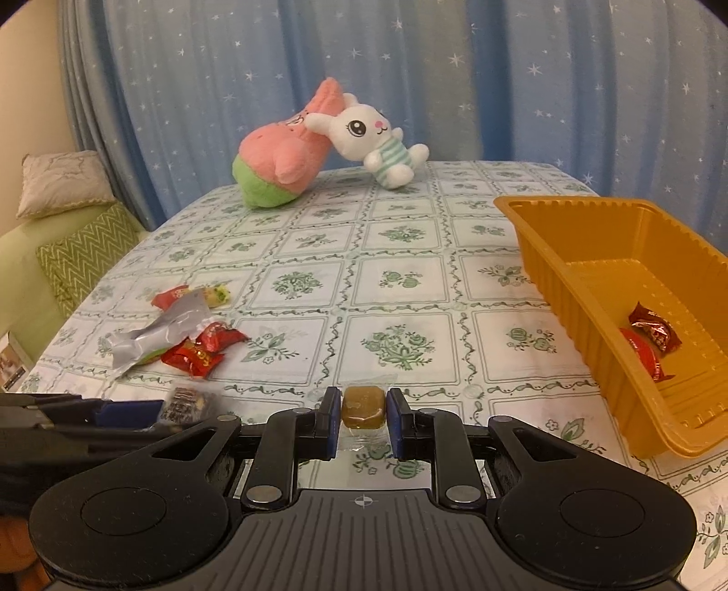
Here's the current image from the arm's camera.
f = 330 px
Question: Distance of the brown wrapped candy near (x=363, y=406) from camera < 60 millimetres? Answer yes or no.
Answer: no

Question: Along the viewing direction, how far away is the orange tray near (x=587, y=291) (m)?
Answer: I'd say 0.162 metres.

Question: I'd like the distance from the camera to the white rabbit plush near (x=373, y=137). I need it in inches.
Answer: The depth is 18.1 inches.

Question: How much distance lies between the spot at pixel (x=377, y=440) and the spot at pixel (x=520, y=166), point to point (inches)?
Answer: Straight line: 24.5 inches.

